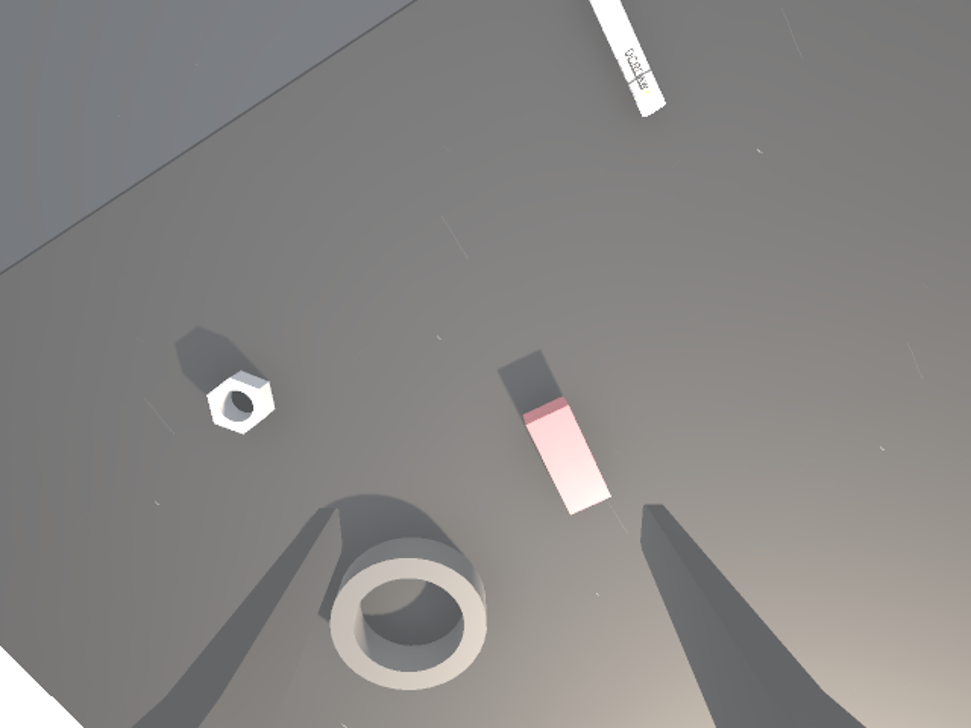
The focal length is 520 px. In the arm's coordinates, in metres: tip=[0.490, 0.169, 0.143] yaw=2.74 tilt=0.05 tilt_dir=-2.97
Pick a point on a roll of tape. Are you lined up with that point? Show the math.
Roll of tape: pixel (405, 658)
Spot straight below the gripper: (475, 340)
Offset right in the picture ≈ -0.054 m
Offset up in the picture ≈ -0.231 m
Picture right, in the arm's axes = (cos(yaw), sin(yaw)) = (cos(2.74), sin(2.74)) = (-0.920, 0.391)
Picture up, in the arm's axes = (-sin(yaw), cos(yaw)) = (-0.391, -0.920)
Move = offset right × picture right + offset up × picture up = -0.054 × (-0.920, 0.391) + (-0.231) × (-0.391, -0.920) = (0.140, 0.191) m
New position = tip + move = (0.490, 0.169) + (0.140, 0.191) = (0.630, 0.360) m
Length of the move = √(0.140² + 0.191²) = 0.237 m
Lined up (within 0.02 m)? 0.237 ≥ 0.02, so no
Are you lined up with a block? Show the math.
Block: pixel (566, 455)
Spot straight below the gripper: (475, 340)
Offset right in the picture ≈ 0.058 m
Offset up in the picture ≈ -0.073 m
Picture right, in the arm's axes = (cos(yaw), sin(yaw)) = (cos(2.74), sin(2.74)) = (-0.920, 0.391)
Picture up, in the arm's axes = (-sin(yaw), cos(yaw)) = (-0.391, -0.920)
Move = offset right × picture right + offset up × picture up = 0.058 × (-0.920, 0.391) + (-0.073) × (-0.391, -0.920) = (-0.025, 0.090) m
New position = tip + move = (0.490, 0.169) + (-0.025, 0.090) = (0.465, 0.259) m
Length of the move = √((-0.025)² + 0.090²) = 0.093 m
Lined up (within 0.02 m)? 0.093 ≥ 0.02, so no
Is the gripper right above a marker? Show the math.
Marker: pixel (628, 55)
Spot straight below the gripper: (475, 340)
Offset right in the picture ≈ 0.087 m
Offset up in the picture ≈ 0.160 m
Picture right, in the arm's axes = (cos(yaw), sin(yaw)) = (cos(2.74), sin(2.74)) = (-0.920, 0.391)
Picture up, in the arm's axes = (-sin(yaw), cos(yaw)) = (-0.391, -0.920)
Move = offset right × picture right + offset up × picture up = 0.087 × (-0.920, 0.391) + 0.160 × (-0.391, -0.920) = (-0.143, -0.113) m
New position = tip + move = (0.490, 0.169) + (-0.143, -0.113) = (0.347, 0.056) m
Length of the move = √((-0.143)² + (-0.113)²) = 0.182 m
Lined up (within 0.02 m)? 0.182 ≥ 0.02, so no
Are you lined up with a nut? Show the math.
Nut: pixel (231, 411)
Spot straight below the gripper: (475, 340)
Offset right in the picture ≈ -0.156 m
Offset up in the picture ≈ -0.042 m
Picture right, in the arm's axes = (cos(yaw), sin(yaw)) = (cos(2.74), sin(2.74)) = (-0.920, 0.391)
Picture up, in the arm's axes = (-sin(yaw), cos(yaw)) = (-0.391, -0.920)
Move = offset right × picture right + offset up × picture up = -0.156 × (-0.920, 0.391) + (-0.042) × (-0.391, -0.920) = (0.160, -0.022) m
New position = tip + move = (0.490, 0.169) + (0.160, -0.022) = (0.650, 0.147) m
Length of the move = √(0.160² + (-0.022)²) = 0.162 m
Lined up (within 0.02 m)? 0.162 ≥ 0.02, so no
